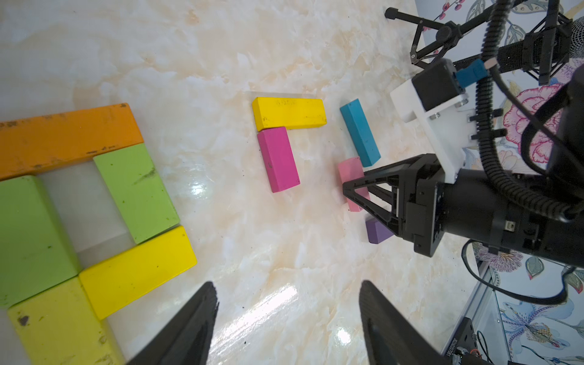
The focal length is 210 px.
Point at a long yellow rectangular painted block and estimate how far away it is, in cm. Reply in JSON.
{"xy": [124, 276], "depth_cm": 13.0}
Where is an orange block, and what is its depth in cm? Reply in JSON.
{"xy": [47, 142], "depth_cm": 11.9}
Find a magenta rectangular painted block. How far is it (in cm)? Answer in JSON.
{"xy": [272, 138], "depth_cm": 20.5}
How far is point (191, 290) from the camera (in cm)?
16.3
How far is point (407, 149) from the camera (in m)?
0.384
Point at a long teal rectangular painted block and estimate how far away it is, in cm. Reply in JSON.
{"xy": [351, 110], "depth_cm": 28.1}
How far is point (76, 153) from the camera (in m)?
0.126
